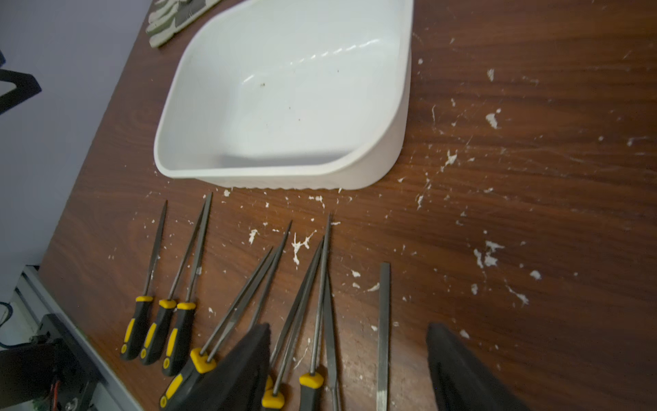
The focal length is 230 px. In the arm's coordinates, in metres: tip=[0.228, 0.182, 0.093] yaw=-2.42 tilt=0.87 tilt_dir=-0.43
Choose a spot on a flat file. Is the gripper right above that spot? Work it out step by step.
Flat file: at (384, 321)
Where the gripper would land: (387, 317)
Gap right in the image ≈ -0.002 m
Gap up in the image ≈ -0.002 m
Image right, in the arm's axes = (cos(yaw), sin(yaw)) = (cos(-2.42), sin(-2.42)) = (-0.751, -0.661)
Image up, in the arm's axes = (-sin(yaw), cos(yaw)) = (0.661, -0.751)
Move = gap right * image right + gap up * image up = -0.002 * (-0.751, -0.661) + (-0.002) * (0.661, -0.751) = (0.000, 0.003) m
New position = tip + move = (0.228, 0.182) + (0.000, 0.003) = (0.228, 0.185) m
Length of the move = sqrt(0.000^2 + 0.003^2) = 0.003 m
Lined up (within 0.02 m)? 0.003 < 0.02, so yes
